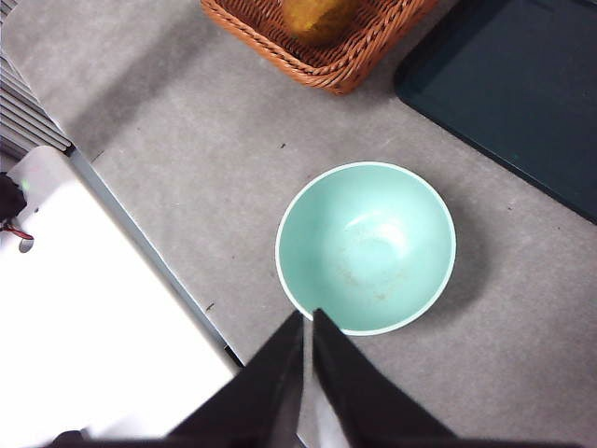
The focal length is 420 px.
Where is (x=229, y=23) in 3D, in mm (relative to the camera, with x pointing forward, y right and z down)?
(372, -67, -175)

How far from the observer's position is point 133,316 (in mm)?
369

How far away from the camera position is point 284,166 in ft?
1.25

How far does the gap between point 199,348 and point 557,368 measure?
25.8 centimetres

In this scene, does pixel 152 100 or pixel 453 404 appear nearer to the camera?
pixel 453 404

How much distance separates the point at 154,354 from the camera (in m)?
0.35

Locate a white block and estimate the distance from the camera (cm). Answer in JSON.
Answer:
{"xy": [83, 308], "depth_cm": 38.7}

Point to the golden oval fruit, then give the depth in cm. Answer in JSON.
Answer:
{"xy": [318, 16], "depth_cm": 36.9}

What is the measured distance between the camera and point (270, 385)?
0.08 metres

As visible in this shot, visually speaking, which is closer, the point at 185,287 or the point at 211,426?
the point at 211,426

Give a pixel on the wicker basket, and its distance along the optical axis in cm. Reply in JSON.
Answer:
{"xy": [326, 56], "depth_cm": 39.8}

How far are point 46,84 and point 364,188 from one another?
43.6cm

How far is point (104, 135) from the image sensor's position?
1.498 ft

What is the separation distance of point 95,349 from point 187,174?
17.7 cm

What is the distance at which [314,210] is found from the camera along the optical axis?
12.66 inches

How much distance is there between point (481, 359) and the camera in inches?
11.20

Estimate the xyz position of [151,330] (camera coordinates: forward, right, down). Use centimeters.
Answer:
(36.0, -13.1, 9.2)

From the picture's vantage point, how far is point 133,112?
1.496ft

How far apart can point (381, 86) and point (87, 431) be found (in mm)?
386

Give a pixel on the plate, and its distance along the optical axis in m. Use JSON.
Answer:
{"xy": [522, 93], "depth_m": 0.334}
